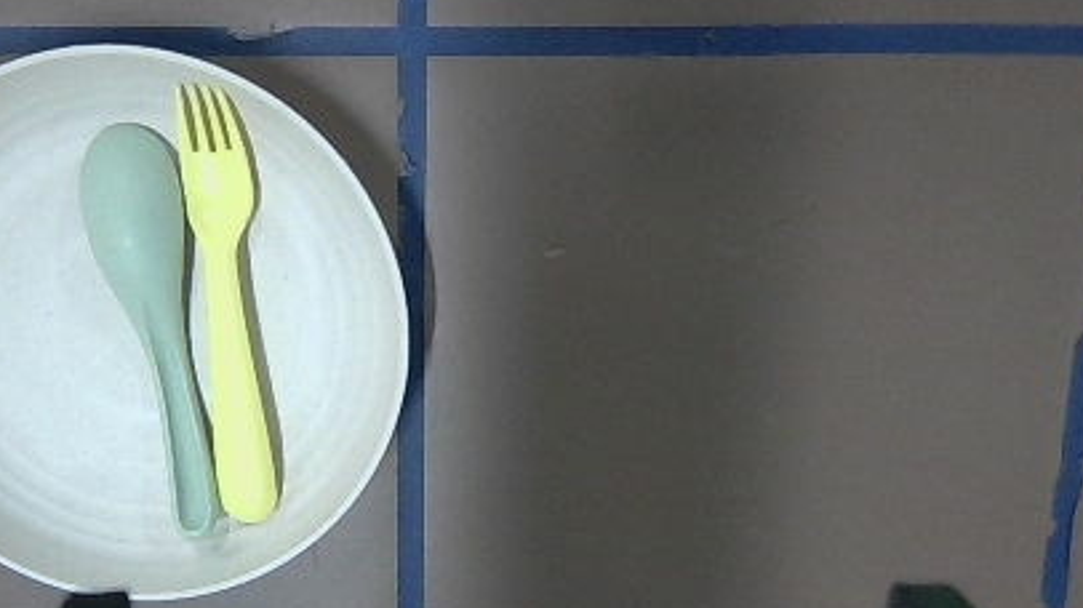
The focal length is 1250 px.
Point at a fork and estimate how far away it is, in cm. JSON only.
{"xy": [209, 124], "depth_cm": 42.3}
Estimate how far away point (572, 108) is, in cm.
42.6
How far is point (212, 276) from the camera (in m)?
0.436
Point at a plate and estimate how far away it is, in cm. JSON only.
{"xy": [1, 369], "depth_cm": 46.1}
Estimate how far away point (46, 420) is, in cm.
46.6
